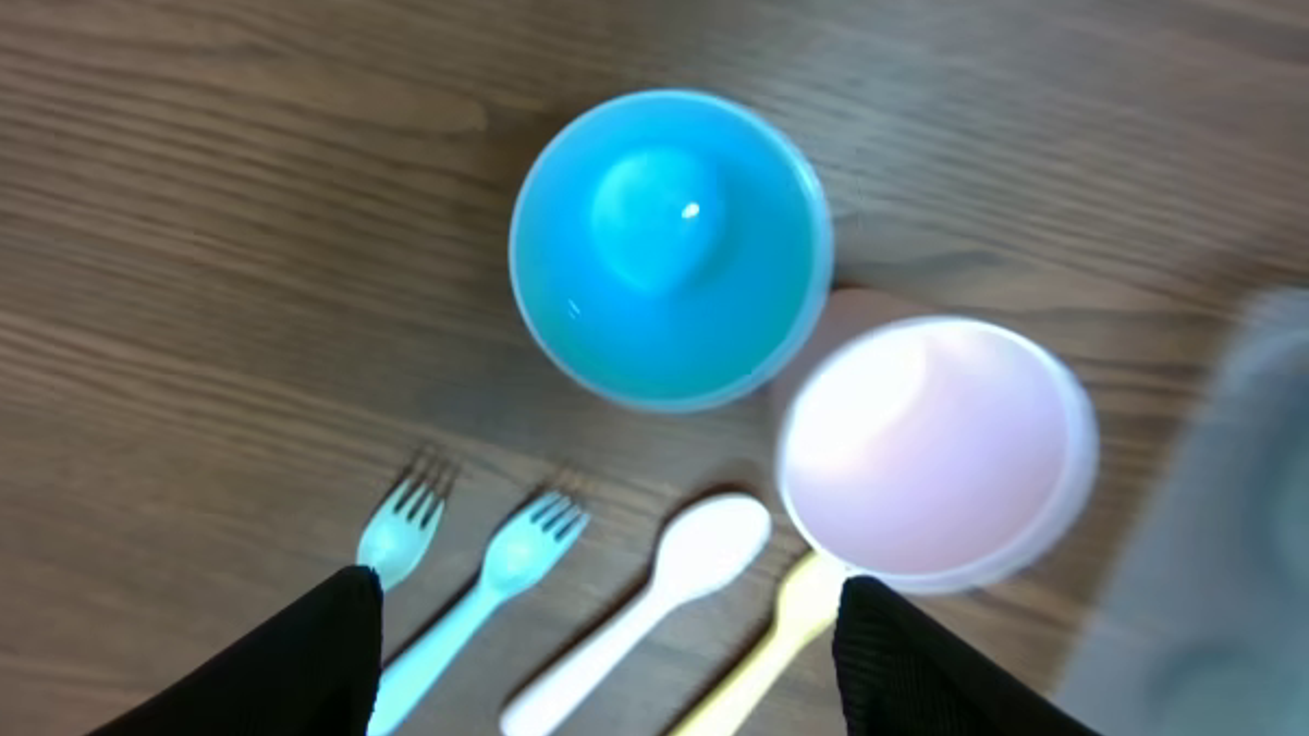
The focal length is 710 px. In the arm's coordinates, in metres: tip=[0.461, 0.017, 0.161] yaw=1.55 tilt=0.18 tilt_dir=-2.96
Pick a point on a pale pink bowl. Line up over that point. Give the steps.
Pale pink bowl: at (939, 423)
Where the gripper would land: (624, 384)
Error right in the picture: about 0.104 m
Error up in the picture: about -0.028 m
Picture right, in the arm's axes = (cos(yaw), sin(yaw)) = (cos(1.55), sin(1.55)) = (0.021, 1.000)
Picture up, in the arm's axes = (-sin(yaw), cos(yaw)) = (-1.000, 0.021)
Move = error right * picture right + error up * picture up = 0.104 * (0.021, 1.000) + (-0.028) * (-1.000, 0.021) = (0.030, 0.103) m
New position = tip + move = (0.461, 0.017) + (0.030, 0.103) = (0.491, 0.120) m
Length of the move = sqrt(0.030^2 + 0.103^2) = 0.107 m
Lined up before moving (within 0.02 m)? 0.107 >= 0.02, so no
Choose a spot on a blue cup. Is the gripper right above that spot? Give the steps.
Blue cup: at (671, 242)
Where the gripper would land: (624, 384)
Error right in the picture: about 0.013 m
Error up in the picture: about 0.027 m
Picture right, in the arm's axes = (cos(yaw), sin(yaw)) = (cos(1.55), sin(1.55)) = (0.021, 1.000)
Picture up, in the arm's axes = (-sin(yaw), cos(yaw)) = (-1.000, 0.021)
Move = error right * picture right + error up * picture up = 0.013 * (0.021, 1.000) + 0.027 * (-1.000, 0.021) = (-0.027, 0.014) m
New position = tip + move = (0.461, 0.017) + (-0.027, 0.014) = (0.434, 0.031) m
Length of the move = sqrt((-0.027)^2 + 0.014^2) = 0.030 m
Lined up (within 0.02 m)? 0.030 >= 0.02, so no
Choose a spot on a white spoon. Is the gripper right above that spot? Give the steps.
White spoon: at (722, 530)
Where the gripper would land: (624, 384)
Error right in the picture: about 0.037 m
Error up in the picture: about -0.082 m
Picture right, in the arm's axes = (cos(yaw), sin(yaw)) = (cos(1.55), sin(1.55)) = (0.021, 1.000)
Picture up, in the arm's axes = (-sin(yaw), cos(yaw)) = (-1.000, 0.021)
Move = error right * picture right + error up * picture up = 0.037 * (0.021, 1.000) + (-0.082) * (-1.000, 0.021) = (0.083, 0.035) m
New position = tip + move = (0.461, 0.017) + (0.083, 0.035) = (0.544, 0.052) m
Length of the move = sqrt(0.083^2 + 0.035^2) = 0.090 m
Lined up (within 0.02 m)? 0.090 >= 0.02, so no
